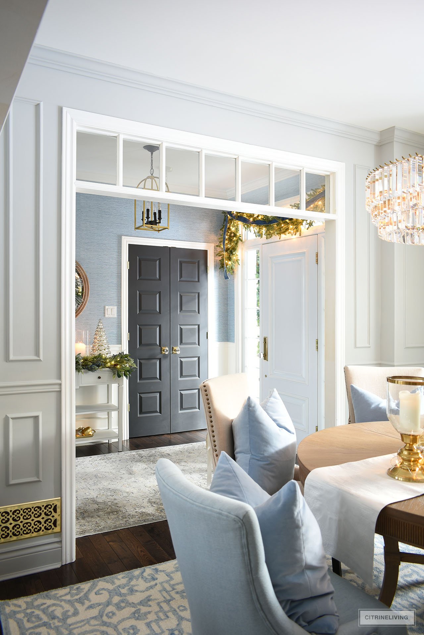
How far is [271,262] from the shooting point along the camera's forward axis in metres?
4.96

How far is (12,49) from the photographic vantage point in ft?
2.98

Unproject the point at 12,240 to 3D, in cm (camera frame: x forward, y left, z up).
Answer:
(249, 106, 41)

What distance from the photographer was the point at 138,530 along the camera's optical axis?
118 inches

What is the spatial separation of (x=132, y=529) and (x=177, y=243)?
11.1 feet

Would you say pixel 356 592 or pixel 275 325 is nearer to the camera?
pixel 356 592

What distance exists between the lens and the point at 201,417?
18.6 ft

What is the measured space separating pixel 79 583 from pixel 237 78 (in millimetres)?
3023

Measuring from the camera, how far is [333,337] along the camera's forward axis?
3686mm

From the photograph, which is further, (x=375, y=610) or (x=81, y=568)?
(x=81, y=568)

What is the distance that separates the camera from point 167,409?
18.0ft

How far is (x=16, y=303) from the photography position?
250 cm

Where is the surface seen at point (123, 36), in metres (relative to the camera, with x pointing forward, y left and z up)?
(2.48, 0.47, 1.49)

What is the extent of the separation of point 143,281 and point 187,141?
2.51m

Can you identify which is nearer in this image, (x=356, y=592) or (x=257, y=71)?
(x=356, y=592)

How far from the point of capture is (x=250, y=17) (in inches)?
90.7

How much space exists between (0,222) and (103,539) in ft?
6.46

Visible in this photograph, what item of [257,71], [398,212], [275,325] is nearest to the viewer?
[398,212]

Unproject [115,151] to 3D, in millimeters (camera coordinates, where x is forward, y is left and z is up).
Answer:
(2793, 580, 996)

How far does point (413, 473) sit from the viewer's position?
1693mm

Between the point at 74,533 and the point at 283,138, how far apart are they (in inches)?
115

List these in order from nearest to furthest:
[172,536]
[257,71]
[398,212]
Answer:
[172,536], [398,212], [257,71]

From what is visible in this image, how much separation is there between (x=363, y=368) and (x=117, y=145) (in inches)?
86.6
